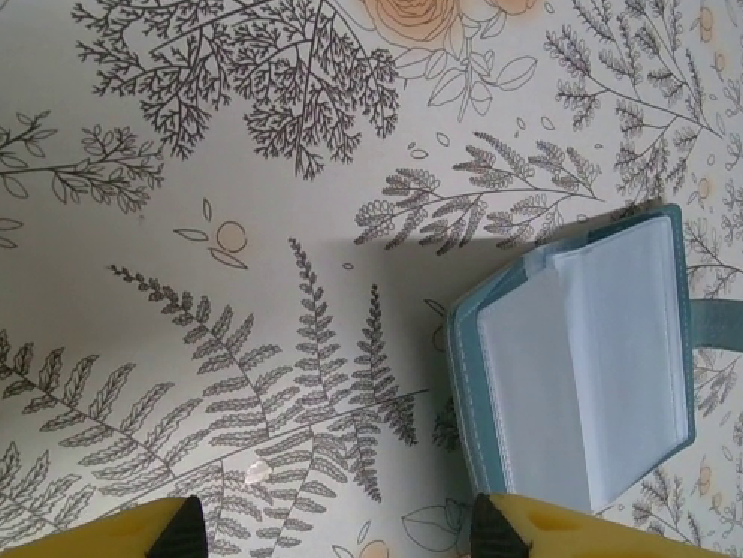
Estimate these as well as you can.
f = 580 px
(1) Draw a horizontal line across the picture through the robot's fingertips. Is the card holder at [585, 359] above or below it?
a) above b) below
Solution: a
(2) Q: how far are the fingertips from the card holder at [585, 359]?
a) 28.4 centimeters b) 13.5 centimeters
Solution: b
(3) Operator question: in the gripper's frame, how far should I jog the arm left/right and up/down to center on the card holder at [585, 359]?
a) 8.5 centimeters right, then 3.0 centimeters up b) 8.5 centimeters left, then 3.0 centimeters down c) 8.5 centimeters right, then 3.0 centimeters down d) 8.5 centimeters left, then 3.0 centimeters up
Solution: c
